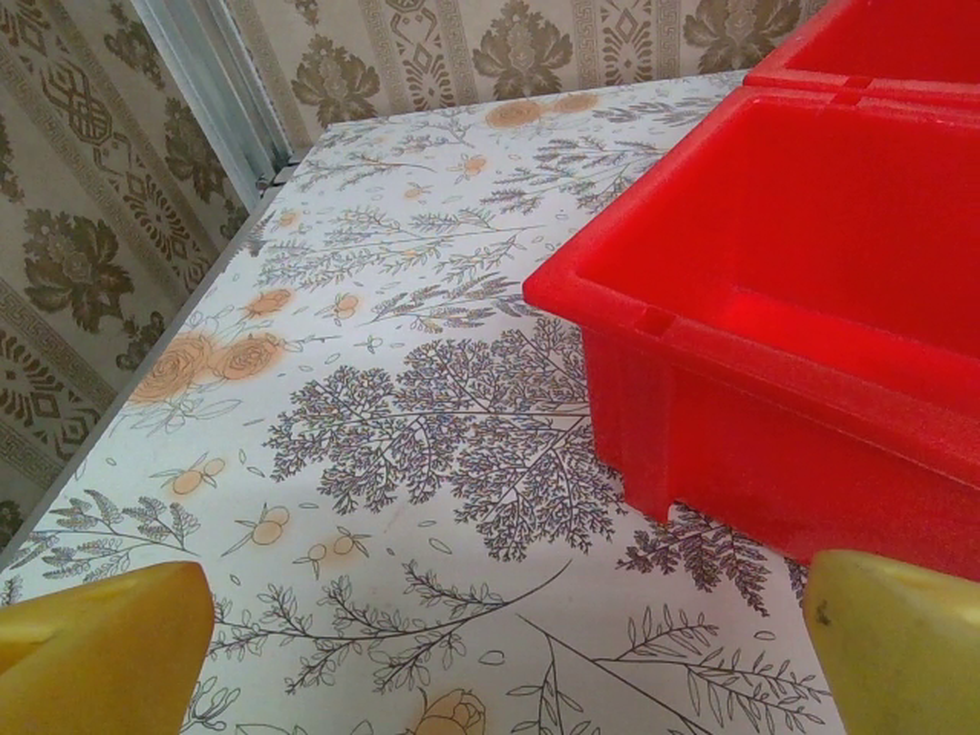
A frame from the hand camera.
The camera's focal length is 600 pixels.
the red tray at (774, 297) left-right relation to gripper: right
TCP to the red tray at (774, 297) along tool axis (meters): 0.150
